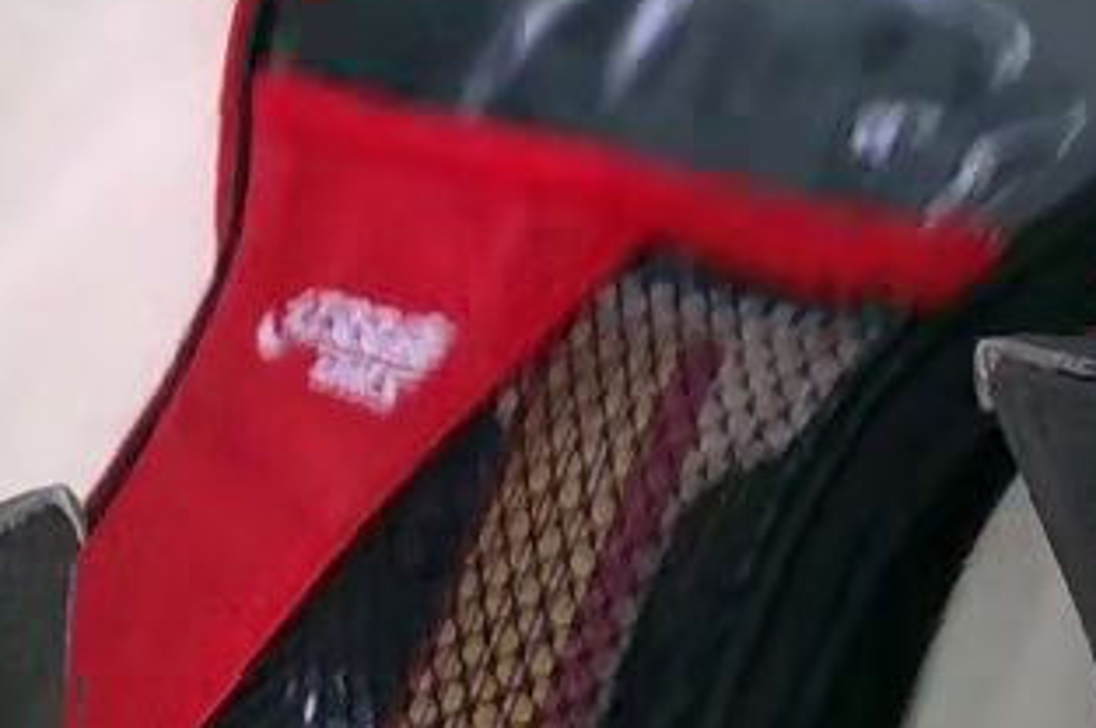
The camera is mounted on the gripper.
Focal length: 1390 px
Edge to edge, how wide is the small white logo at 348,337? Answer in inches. 0.5 in
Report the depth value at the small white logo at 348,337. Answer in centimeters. 18.7 cm
